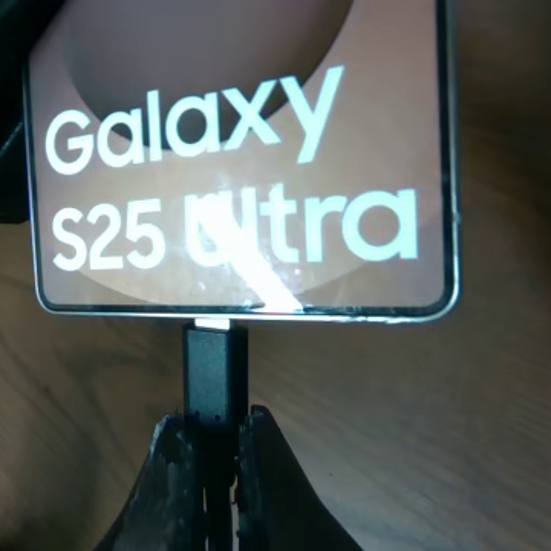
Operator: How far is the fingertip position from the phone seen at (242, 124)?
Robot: The phone seen at (242, 124) is 6.1 centimeters away.
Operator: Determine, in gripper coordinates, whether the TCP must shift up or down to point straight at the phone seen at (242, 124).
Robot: Move the gripper up.
